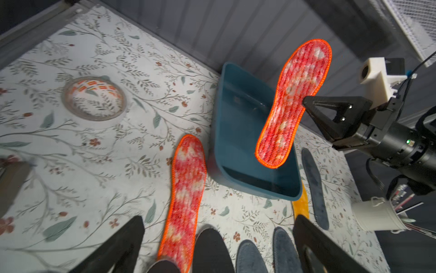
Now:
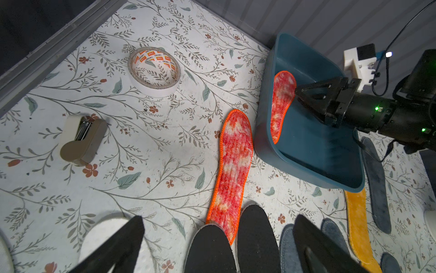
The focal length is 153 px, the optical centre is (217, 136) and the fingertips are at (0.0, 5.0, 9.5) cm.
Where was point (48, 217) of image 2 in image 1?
out of view
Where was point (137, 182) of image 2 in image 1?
[71, 229]
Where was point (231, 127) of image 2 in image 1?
[183, 153]
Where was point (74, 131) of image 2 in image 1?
out of view
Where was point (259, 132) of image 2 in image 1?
[211, 156]
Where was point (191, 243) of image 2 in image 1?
out of view
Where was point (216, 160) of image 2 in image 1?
[168, 188]
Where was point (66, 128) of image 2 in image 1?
out of view
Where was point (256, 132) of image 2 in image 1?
[209, 155]
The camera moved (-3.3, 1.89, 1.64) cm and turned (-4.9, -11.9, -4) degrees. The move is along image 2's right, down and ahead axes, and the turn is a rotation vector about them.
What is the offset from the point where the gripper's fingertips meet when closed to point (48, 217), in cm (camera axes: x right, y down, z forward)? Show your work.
Match in image 1: out of view, so can't triangulate
Depth ≈ 18.2 cm
Right of the camera ≈ -20.2 cm
Down from the camera ≈ 9.1 cm
Offset = (right, down, depth) - fingertips = (-20.2, 9.1, 18.2) - (0.0, 5.0, 9.5) = (-20.2, 4.1, 8.7) cm
Between the fingers? no
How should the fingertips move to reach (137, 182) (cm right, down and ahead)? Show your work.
Match in image 1: (71, 229)
Lens distortion: small
Corrected for the turn = (71, 229) rotated by (4.9, 11.9, 4) degrees = (122, 193)
Shift in x = 122 - 137 = -15 px
Pixels from centre = 122 - 217 = -95 px
Depth = (focal length * move right - pixels from centre * move ahead) / shift = (153 * (-3.3) - (-95) * 1.64) / (-15) = (-504.9 - (-155.8)) / (-15) = -349.1 / (-15) = 23.3 cm
Right of the camera ≈ -12.3 cm
Down from the camera ≈ 6.6 cm
Offset = (right, down, depth) - fingertips = (-12.3, 6.6, 23.3) - (0.0, 5.0, 9.5) = (-12.3, 1.6, 13.8) cm
Between the fingers? no
